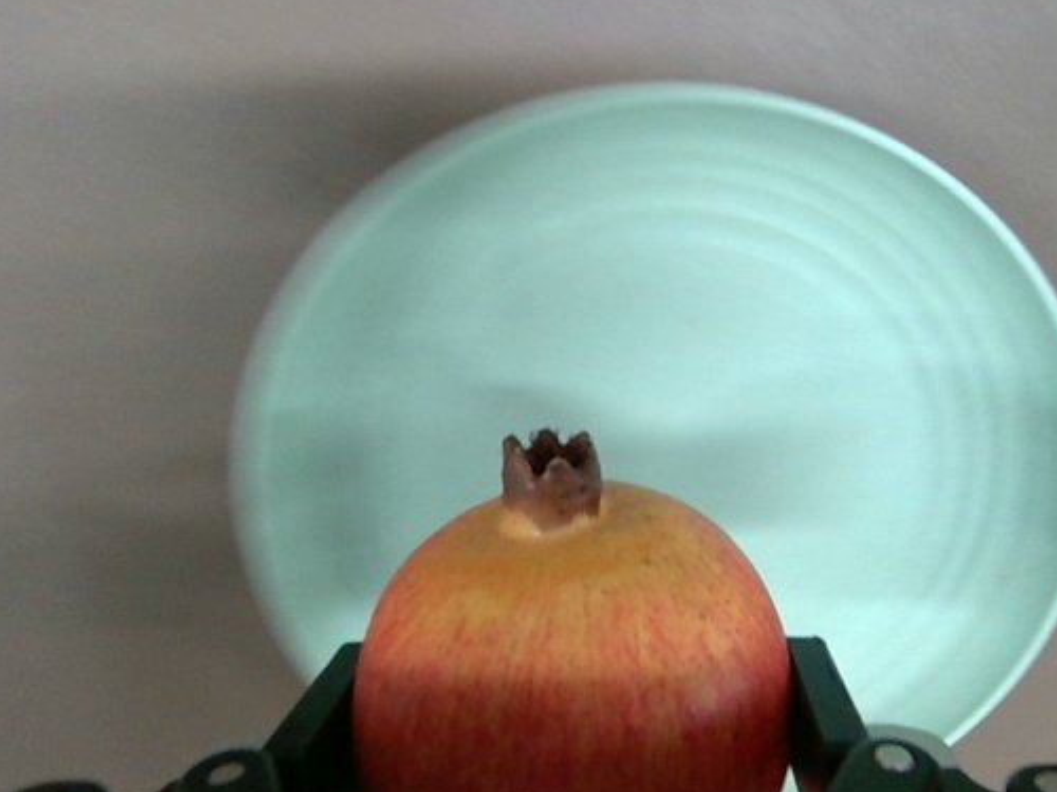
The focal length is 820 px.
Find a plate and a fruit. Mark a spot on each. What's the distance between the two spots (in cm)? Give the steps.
Plate: pixel (795, 336), depth ≈ 21.7 cm
Fruit: pixel (571, 698), depth ≈ 11.0 cm
Difference across the image ≈ 7.4 cm
Depth difference = 21.7 − 11.0 = 10.7 cm
Straight-line distance = √(difference across the image² + depth difference²) = √(7.4² + 10.7²) = 13.0 cm
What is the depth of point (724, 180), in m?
0.200
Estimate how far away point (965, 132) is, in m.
0.202
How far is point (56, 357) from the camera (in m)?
0.221
